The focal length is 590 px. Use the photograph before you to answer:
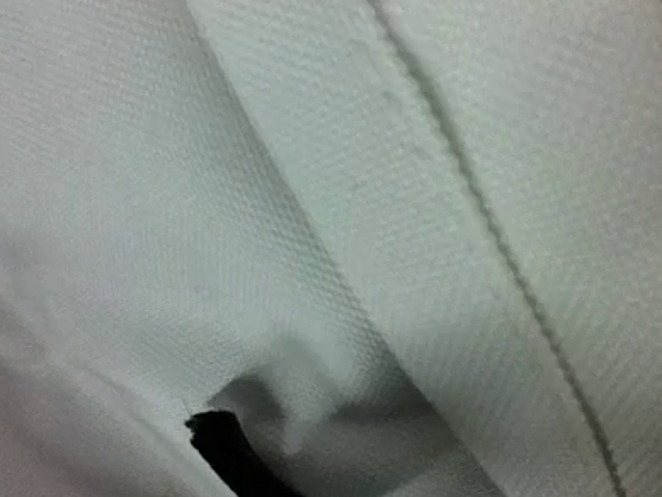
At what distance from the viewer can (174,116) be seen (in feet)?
0.235

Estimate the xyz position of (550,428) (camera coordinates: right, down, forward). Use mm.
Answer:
(24, 20, 60)

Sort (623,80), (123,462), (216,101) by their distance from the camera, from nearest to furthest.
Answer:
(623,80)
(216,101)
(123,462)

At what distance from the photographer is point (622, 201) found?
45mm

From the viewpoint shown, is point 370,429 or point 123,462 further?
point 123,462

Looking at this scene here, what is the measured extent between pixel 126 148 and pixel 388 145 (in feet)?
0.134

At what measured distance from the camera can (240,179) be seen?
0.072 m

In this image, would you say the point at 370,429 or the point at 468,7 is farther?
the point at 370,429

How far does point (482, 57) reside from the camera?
0.142 ft

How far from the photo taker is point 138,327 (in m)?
0.093

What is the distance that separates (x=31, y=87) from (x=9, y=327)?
57 millimetres

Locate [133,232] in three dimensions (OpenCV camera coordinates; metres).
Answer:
(-0.029, -0.002, 0.082)

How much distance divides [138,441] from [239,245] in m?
0.061

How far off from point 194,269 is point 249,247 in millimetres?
11

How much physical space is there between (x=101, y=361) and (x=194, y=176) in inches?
1.98

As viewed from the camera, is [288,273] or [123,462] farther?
[123,462]

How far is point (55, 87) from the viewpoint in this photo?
7.7 cm

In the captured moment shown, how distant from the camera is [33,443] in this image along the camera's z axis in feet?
0.379

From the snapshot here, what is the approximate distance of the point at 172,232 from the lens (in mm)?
79

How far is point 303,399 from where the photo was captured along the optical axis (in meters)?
0.086

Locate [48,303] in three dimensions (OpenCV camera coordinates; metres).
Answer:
(-0.053, 0.011, 0.102)

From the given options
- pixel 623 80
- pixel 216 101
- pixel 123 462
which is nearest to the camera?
pixel 623 80

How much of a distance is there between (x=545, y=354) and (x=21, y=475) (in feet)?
0.382
